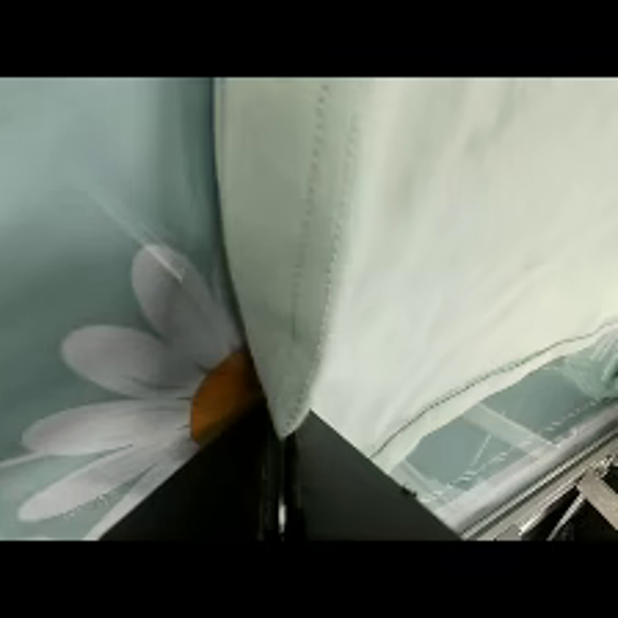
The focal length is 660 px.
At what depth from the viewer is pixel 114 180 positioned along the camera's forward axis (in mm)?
100

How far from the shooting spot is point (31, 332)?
0.11 meters

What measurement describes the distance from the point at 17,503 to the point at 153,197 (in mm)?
68

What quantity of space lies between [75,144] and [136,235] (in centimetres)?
1.9

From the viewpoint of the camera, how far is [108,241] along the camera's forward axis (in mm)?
106

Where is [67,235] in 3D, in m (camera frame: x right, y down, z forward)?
(-0.034, -0.013, 0.101)

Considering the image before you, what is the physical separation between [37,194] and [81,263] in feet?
0.05

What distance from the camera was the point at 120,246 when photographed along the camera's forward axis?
10.8cm

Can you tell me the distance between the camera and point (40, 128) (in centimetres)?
8.9

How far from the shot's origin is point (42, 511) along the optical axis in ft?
0.44

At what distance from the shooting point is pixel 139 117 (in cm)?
9.7

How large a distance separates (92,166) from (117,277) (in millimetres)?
21

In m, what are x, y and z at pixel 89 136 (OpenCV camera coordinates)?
(-0.028, -0.026, 0.094)

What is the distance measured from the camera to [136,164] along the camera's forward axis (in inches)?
3.97

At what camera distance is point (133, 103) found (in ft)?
0.31

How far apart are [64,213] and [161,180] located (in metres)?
0.02

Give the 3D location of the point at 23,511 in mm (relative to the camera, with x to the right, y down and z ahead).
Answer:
(-53, 38, 132)
